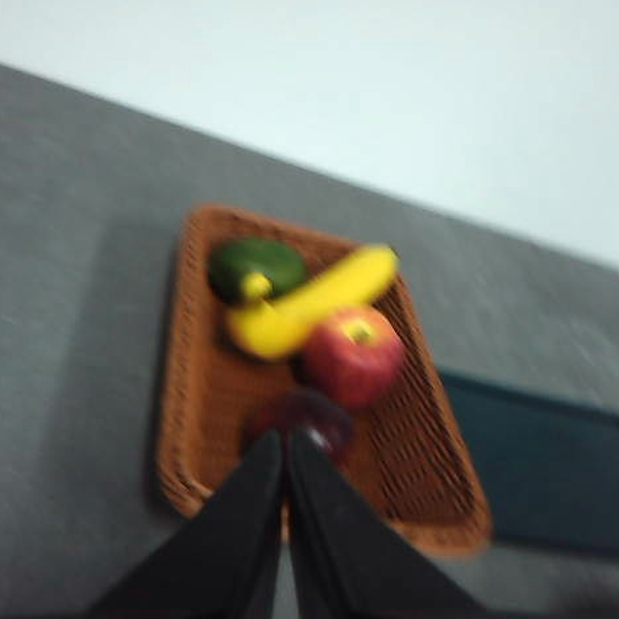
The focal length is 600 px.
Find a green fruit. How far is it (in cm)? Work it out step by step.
Pixel: (257, 265)
Endpoints: (210, 276), (303, 259)
Size in pixels = sqrt((303 - 210)**2 + (276 - 259)**2) = 95 px
Actual size ~ 7.6 cm
Depth = focal length * actual size / size in pixels = 600 * 7.6 / 95 = 48.0 cm
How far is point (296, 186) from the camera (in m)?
0.73
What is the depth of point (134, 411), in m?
0.39
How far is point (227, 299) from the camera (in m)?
0.48
